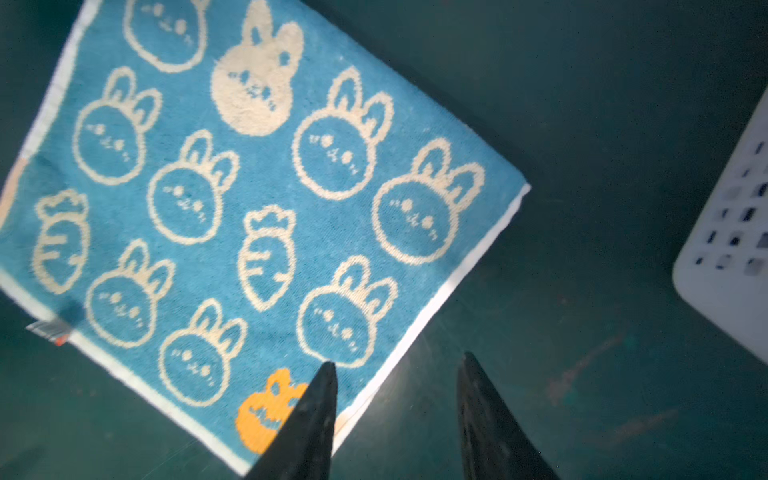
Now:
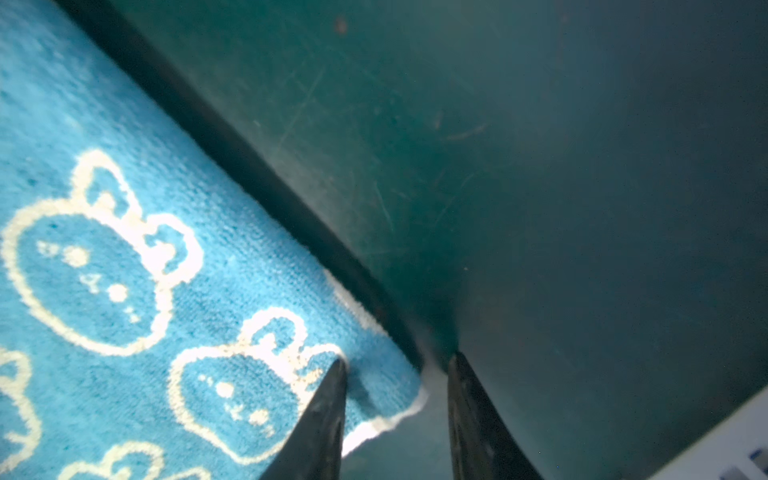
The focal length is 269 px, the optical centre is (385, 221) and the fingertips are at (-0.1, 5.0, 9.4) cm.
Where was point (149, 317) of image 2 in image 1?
[363, 167]
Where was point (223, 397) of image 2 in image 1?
[406, 210]
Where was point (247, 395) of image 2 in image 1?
[419, 206]
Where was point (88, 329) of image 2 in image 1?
[330, 184]
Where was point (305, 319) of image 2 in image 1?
[449, 148]
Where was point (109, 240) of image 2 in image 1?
[344, 126]
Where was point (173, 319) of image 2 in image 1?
[377, 164]
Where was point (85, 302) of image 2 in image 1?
[329, 167]
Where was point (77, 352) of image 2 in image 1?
[322, 201]
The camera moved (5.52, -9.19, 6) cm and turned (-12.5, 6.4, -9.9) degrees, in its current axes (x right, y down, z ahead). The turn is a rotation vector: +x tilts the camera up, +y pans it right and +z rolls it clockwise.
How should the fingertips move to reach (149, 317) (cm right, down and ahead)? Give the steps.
Match in image 1: (363, 167)
Lens distortion: small
Without the rotation = (363, 167) rotated by (12.5, -6.4, 9.9) degrees = (346, 95)
Parallax in y = 95 - 317 = -222 px
Pixels from centre = 95 - 221 = -126 px
Depth = (focal length * move down - pixels from centre * move ahead) / parallax = (269 * (-9.19) - (-126) * 6) / (-222) = (-2472.11 - (-756)) / (-222) = -1716.11 / (-222) = 7.7 cm
Right of the camera ~ -6.8 cm
Down from the camera ~ 2.6 cm
From the fingertips = (right, down, depth) - fingertips = (-6.8, 2.6, 7.7) - (-0.1, 5.0, 9.4) = (-6.7, -2.4, -1.7) cm
Is that point where the fingertips would close? no
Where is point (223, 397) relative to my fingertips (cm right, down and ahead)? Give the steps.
Match in image 1: (406, 210)
Lens distortion: small
Without the rotation = (406, 210) rotated by (12.5, -6.4, 9.9) degrees = (383, 151)
Parallax in y = 151 - 397 = -246 px
Pixels from centre = 151 - 221 = -70 px
Depth = (focal length * move down - pixels from centre * move ahead) / parallax = (269 * (-9.19) - (-70) * 6) / (-246) = (-2472.11 - (-420)) / (-246) = -2052.11 / (-246) = 8.3 cm
Right of the camera ~ -5.0 cm
Down from the camera ~ 5.1 cm
From the fingertips = (right, down, depth) - fingertips = (-5.0, 5.1, 8.3) - (-0.1, 5.0, 9.4) = (-4.9, 0.1, -1.1) cm
Is that point where the fingertips would close? maybe
